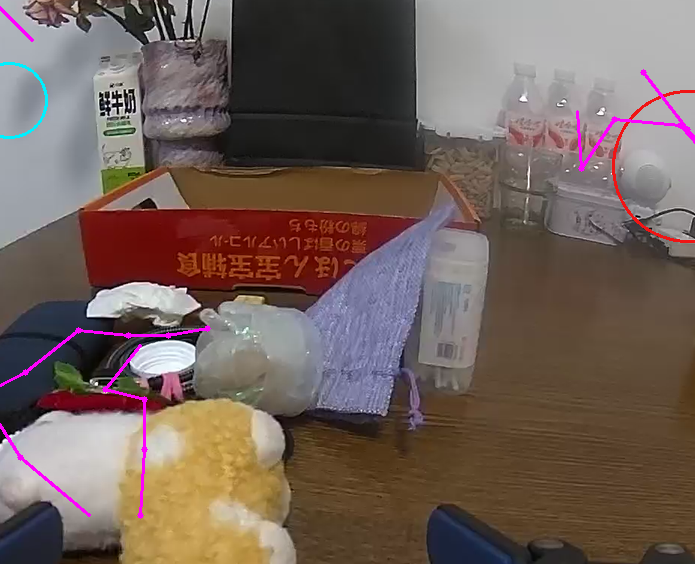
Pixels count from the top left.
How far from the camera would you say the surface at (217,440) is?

18.0 cm, roughly.

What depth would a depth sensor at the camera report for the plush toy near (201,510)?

It's roughly 15.3 cm from the lens.

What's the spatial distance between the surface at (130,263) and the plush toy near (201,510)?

roughly 33.6 cm

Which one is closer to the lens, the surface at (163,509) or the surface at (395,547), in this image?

the surface at (163,509)

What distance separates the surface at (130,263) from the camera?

Maybe 44.7 cm.

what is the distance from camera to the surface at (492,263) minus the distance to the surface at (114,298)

It's 22.1 cm deeper.

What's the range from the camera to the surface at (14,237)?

Somewhere near 99.2 cm.

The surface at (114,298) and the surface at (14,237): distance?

Close to 82.8 cm.

